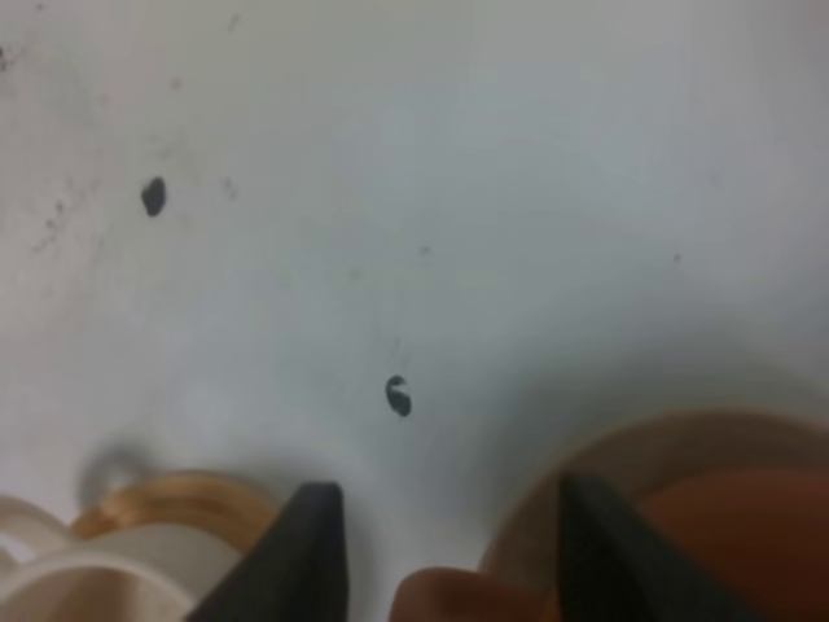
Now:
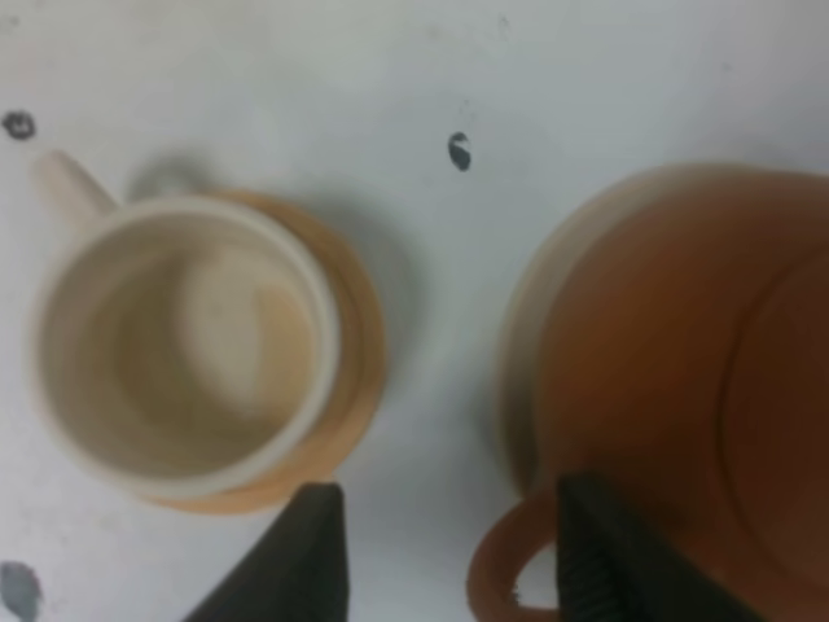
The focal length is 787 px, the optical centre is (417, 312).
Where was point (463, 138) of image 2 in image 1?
[400, 381]
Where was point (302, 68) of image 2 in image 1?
[231, 336]
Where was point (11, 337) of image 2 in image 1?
out of view
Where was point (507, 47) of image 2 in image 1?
[434, 278]
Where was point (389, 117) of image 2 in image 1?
[321, 372]
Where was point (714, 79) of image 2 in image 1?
[667, 273]
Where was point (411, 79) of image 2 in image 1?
[340, 329]
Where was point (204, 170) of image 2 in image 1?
[146, 456]
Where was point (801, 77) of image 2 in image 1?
[771, 251]
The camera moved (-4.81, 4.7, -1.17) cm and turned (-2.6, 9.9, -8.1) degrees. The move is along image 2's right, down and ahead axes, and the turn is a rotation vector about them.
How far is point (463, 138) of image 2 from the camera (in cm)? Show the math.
In image 1: (400, 381)
Lens distortion: small
Corrected for the turn = (400, 381) rotated by (2.6, -9.9, 8.1) degrees = (255, 333)
Parallax in x = 255 - 463 = -208 px
Pixels from centre = 255 - 417 = -162 px
Depth = (focal length · move right - pixels from centre · move ahead) / parallax = (787 · (-4.81) - (-162) · (-1.17)) / (-208) = (-3785.47 - 189.54) / (-208) = -3975.01 / (-208) = 19.1 cm
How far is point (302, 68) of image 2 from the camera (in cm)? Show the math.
In image 1: (231, 336)
Lens distortion: small
Corrected for the turn = (231, 336) rotated by (2.6, -9.9, 8.1) degrees = (81, 263)
Parallax in x = 81 - 302 = -221 px
Pixels from centre = 81 - 417 = -336 px
Depth = (focal length · move right - pixels from centre · move ahead) / parallax = (787 · (-4.81) - (-336) · (-1.17)) / (-221) = (-3785.47 - 393.12) / (-221) = -4178.59 / (-221) = 18.9 cm
